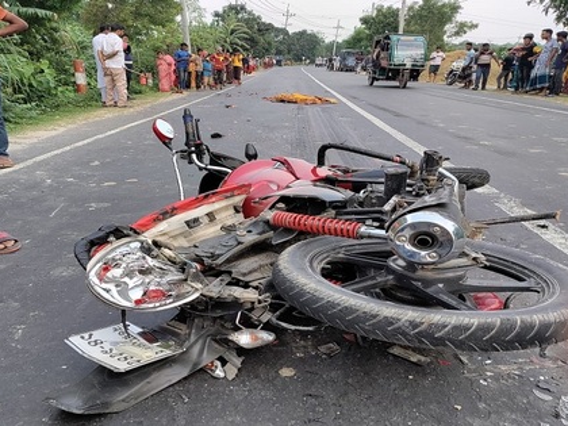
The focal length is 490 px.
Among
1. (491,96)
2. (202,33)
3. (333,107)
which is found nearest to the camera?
(333,107)

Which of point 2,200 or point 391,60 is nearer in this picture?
point 2,200

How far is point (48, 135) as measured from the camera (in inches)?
293

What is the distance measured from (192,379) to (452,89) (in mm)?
21869

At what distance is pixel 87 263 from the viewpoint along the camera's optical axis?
1.77m

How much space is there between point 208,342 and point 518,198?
11.0 feet

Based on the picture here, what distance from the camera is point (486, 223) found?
2303 millimetres

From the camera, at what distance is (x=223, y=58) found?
24.9 metres

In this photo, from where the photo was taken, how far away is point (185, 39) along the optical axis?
23145mm

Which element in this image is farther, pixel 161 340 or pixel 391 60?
pixel 391 60

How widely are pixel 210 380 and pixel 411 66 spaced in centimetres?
2251

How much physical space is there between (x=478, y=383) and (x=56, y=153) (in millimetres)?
5586

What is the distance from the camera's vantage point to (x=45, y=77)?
11.3 m

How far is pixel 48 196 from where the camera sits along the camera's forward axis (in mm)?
4077

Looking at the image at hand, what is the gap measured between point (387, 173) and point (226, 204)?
0.75 metres

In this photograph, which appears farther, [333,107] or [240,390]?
[333,107]

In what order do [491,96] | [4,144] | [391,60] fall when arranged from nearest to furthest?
[4,144] → [491,96] → [391,60]

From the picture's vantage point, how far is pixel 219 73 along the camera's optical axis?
77.2 feet

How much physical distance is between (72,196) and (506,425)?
11.9ft

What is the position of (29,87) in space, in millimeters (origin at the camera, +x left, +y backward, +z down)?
(5792, -10809, -2858)

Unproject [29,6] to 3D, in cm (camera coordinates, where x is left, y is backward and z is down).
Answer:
(586, -1093, -475)

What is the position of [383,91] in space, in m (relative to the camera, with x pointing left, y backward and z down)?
(-3.72, -18.81, -4.58)

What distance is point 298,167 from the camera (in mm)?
2640
